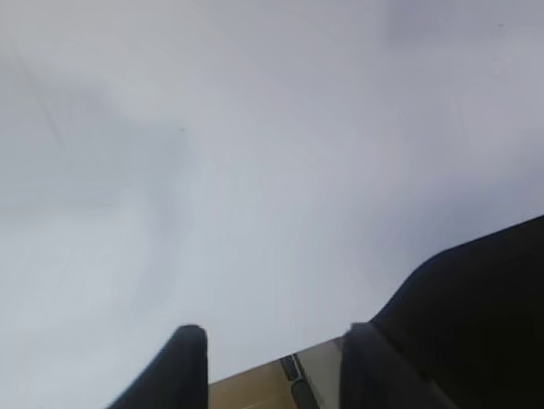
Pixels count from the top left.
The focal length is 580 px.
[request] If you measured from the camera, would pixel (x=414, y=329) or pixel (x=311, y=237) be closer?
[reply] Pixel (x=311, y=237).
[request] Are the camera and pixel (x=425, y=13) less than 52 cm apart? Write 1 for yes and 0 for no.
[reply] 1
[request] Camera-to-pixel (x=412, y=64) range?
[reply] About 29.0 cm.
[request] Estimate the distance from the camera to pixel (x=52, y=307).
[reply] About 29.2 cm.
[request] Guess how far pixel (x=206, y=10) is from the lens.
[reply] About 27.9 cm.
